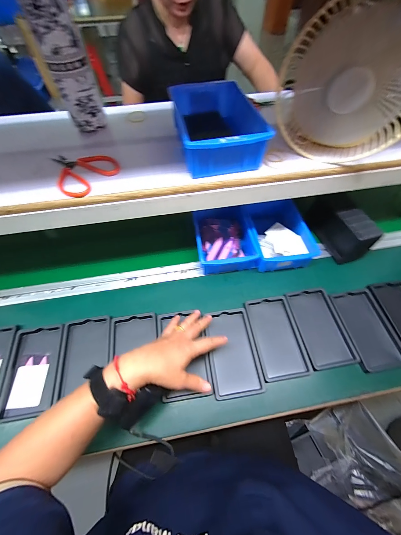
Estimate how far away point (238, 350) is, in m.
0.426
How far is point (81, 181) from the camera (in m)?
0.368
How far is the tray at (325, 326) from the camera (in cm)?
46.1
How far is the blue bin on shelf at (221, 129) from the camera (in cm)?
38.8
